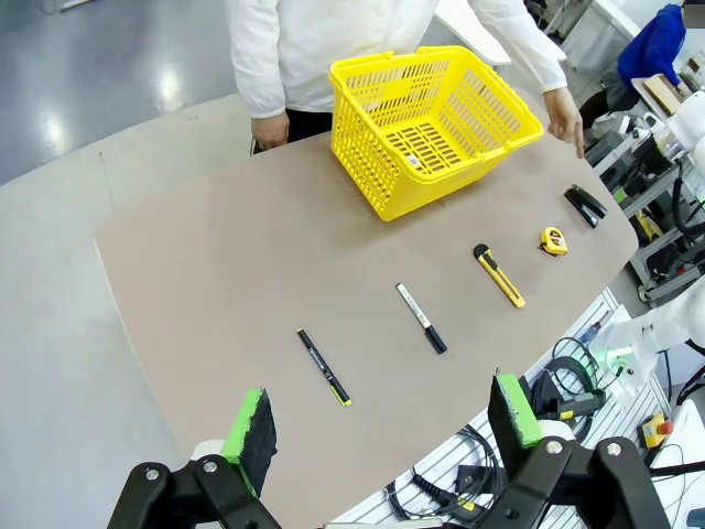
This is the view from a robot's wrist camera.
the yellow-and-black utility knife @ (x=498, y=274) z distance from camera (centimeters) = 72
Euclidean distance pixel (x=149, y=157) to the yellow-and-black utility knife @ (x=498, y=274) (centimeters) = 164
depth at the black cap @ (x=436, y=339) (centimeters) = 64
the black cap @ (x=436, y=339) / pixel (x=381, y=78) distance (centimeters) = 47
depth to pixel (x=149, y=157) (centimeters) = 166
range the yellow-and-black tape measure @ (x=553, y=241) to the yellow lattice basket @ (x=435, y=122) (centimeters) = 37
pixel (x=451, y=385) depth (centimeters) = 62
